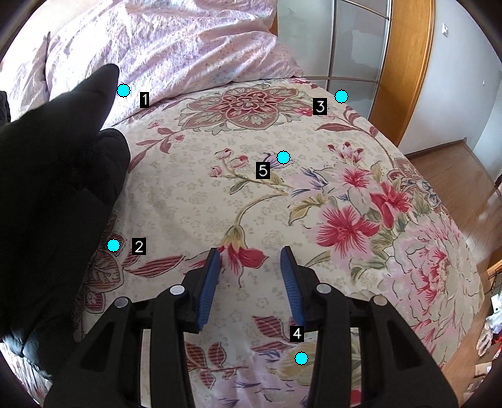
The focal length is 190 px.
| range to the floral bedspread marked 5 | 18.2 cm |
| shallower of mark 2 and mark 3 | mark 2 |
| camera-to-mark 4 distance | 8.5 cm |
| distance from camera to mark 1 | 25.0 cm |
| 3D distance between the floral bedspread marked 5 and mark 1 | 31.7 cm |
